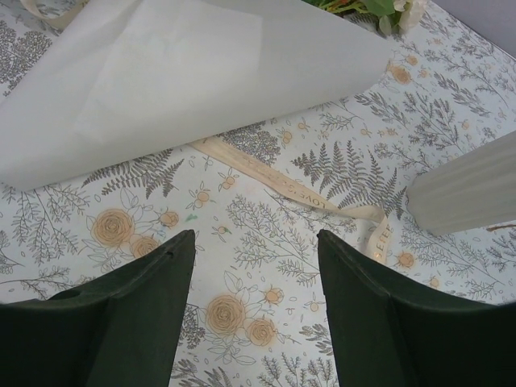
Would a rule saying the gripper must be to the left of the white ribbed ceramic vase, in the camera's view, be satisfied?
Yes
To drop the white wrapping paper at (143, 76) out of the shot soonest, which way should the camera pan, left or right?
Right
